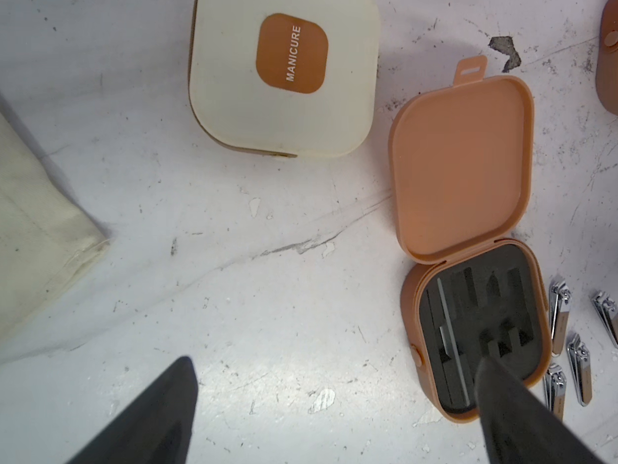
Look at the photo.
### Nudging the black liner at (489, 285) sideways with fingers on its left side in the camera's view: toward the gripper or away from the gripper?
away from the gripper

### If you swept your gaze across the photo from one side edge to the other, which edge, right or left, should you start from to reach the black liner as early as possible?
right

